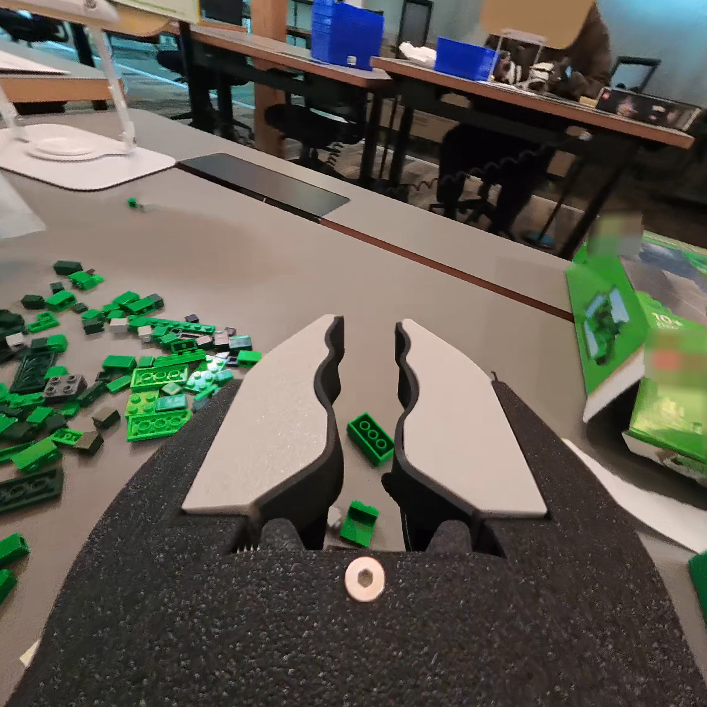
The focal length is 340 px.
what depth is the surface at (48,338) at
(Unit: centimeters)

24

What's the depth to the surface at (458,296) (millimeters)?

368

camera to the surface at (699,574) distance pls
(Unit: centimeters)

18

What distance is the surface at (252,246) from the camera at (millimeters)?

378

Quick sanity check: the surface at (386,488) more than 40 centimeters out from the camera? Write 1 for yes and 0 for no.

0

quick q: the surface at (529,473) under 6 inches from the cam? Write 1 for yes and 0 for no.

1

